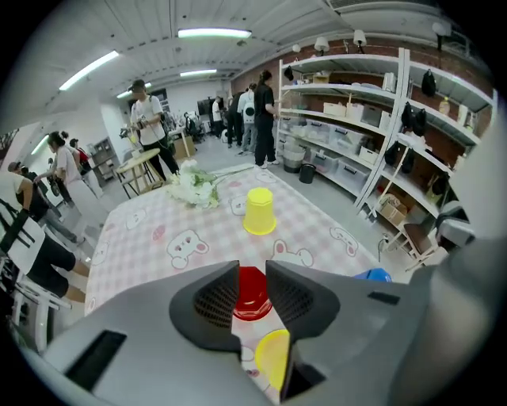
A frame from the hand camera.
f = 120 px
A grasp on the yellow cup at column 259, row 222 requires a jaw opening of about 5.0 centimeters.
